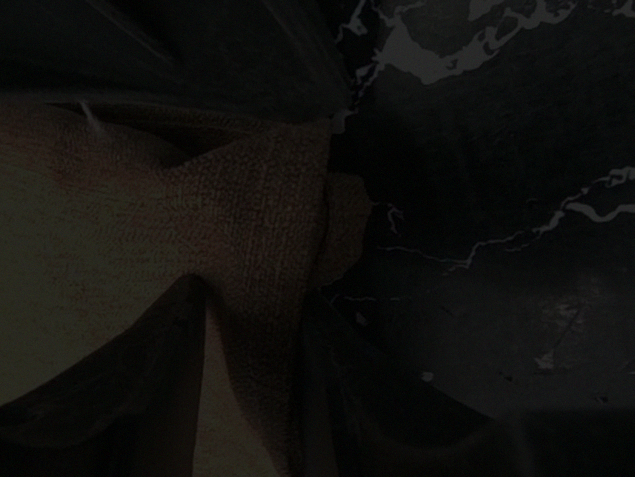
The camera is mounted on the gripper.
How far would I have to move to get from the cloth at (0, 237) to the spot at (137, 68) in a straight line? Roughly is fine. 4 inches
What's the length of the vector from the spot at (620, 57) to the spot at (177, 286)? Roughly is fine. 4 inches
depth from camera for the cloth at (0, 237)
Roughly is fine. 7 inches
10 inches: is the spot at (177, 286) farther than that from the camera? nope
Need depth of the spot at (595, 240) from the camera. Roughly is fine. 5 inches
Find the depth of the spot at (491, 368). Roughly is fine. 6 inches
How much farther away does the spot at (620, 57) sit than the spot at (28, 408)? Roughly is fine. 2 inches
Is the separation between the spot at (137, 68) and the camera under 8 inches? yep
